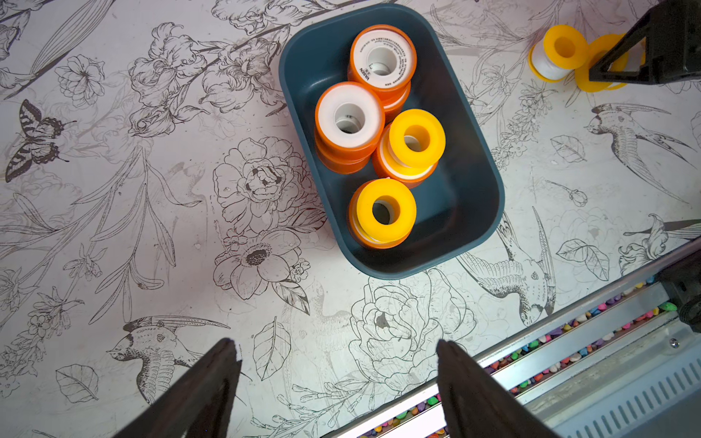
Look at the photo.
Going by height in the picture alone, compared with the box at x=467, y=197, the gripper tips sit lower.
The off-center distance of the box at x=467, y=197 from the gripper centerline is 5.5 inches right.
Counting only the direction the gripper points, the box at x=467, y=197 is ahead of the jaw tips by 7.3 inches.
